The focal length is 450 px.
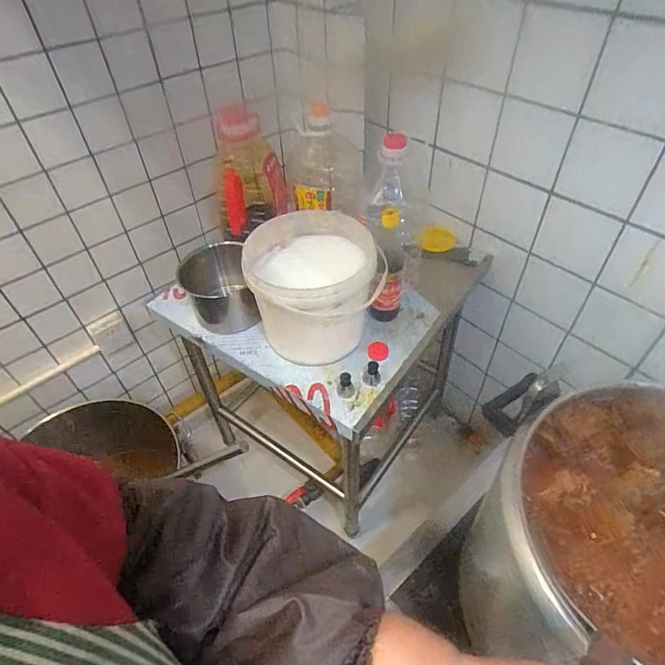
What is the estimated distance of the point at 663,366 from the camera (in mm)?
930

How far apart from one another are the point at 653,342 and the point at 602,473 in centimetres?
43.5

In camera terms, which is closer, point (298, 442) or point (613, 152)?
point (613, 152)

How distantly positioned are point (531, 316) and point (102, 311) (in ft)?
3.84

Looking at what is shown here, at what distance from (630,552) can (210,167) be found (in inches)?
47.37

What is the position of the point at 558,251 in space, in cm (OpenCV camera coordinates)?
(49.1, -17.7, 97.6)

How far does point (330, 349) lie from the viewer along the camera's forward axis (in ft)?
2.86

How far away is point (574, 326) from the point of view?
1043 mm

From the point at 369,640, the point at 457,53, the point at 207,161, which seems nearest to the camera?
the point at 369,640

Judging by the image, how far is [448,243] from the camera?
1142mm

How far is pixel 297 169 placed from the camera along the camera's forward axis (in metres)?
1.01

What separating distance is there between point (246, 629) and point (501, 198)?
3.205 feet

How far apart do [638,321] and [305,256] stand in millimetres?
704

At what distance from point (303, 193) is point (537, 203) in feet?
1.69

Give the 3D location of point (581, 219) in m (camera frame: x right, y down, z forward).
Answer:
(0.500, -0.227, 0.902)

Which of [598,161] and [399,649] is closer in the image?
[399,649]

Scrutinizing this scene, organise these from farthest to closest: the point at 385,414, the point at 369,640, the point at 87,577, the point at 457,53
1. the point at 385,414
2. the point at 457,53
3. the point at 369,640
4. the point at 87,577

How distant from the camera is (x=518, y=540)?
1.845ft

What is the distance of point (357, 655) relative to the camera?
0.915 feet

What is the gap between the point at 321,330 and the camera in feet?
2.69

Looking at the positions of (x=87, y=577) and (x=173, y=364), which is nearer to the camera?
(x=87, y=577)

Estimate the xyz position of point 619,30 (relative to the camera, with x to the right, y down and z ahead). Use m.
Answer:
(0.457, -0.482, 0.715)

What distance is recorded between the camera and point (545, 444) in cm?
66.7
